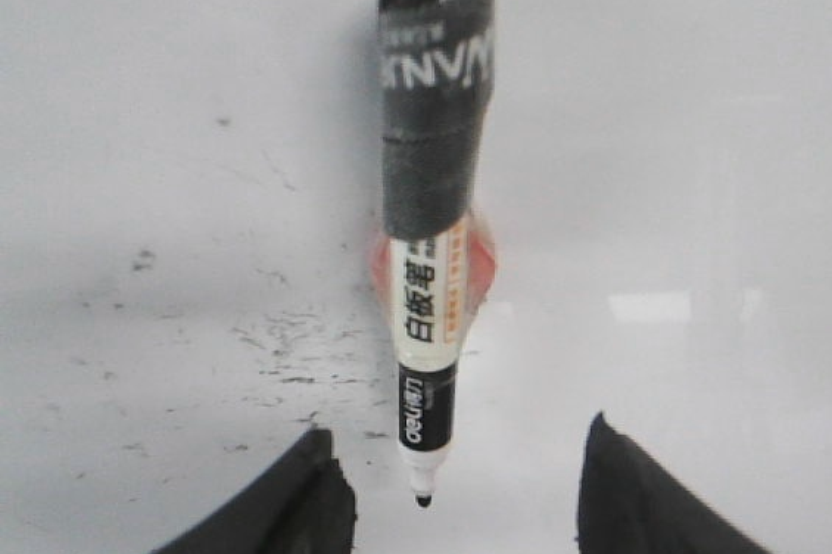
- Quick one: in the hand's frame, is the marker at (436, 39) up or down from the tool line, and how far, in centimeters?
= up 7
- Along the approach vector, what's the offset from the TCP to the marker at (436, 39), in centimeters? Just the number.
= 3
